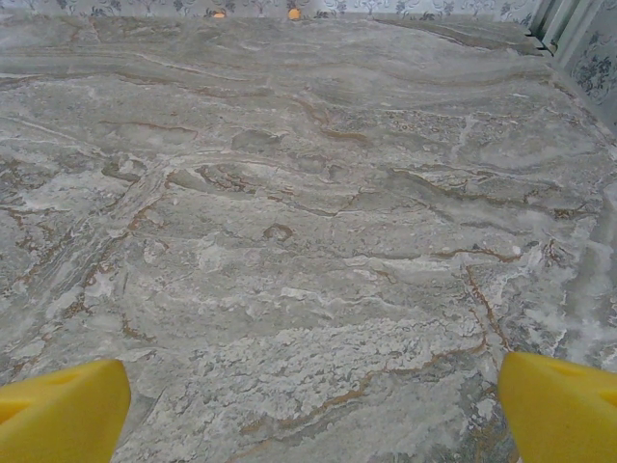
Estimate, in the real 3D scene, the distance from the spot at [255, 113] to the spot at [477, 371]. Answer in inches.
Roughly 8.2 in in a straight line.
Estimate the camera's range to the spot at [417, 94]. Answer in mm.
286 mm.
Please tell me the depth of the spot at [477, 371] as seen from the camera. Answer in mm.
I'd estimate 155 mm.
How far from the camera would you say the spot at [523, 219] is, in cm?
Estimated at 20.9 cm.
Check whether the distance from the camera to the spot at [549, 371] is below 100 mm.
yes
